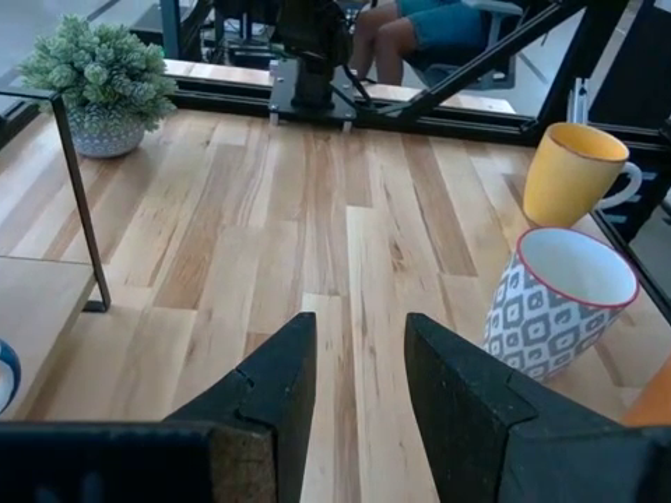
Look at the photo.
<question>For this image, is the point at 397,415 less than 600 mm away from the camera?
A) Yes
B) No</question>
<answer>A</answer>
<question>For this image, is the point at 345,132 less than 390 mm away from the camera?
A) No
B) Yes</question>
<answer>A</answer>
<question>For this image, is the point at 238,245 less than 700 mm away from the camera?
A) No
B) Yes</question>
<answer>B</answer>
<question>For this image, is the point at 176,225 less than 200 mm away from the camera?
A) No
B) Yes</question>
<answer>A</answer>
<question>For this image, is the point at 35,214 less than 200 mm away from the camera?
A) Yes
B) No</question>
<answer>B</answer>
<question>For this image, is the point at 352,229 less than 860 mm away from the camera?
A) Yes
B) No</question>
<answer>A</answer>
